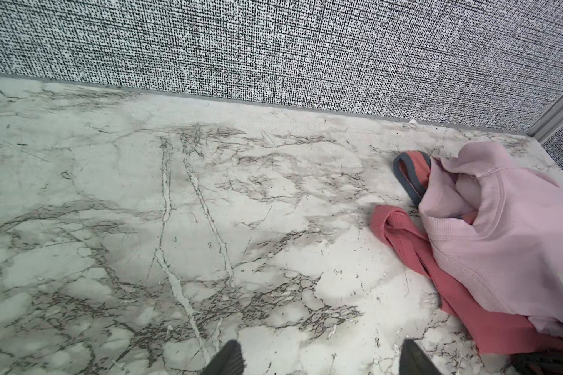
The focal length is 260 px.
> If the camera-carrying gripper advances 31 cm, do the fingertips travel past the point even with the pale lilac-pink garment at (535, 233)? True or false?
True.
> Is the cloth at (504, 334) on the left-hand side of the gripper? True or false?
False.
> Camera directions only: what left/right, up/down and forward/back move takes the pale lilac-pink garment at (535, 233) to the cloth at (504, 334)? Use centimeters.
5.6 cm to the left; 9.3 cm down; 2.9 cm back.
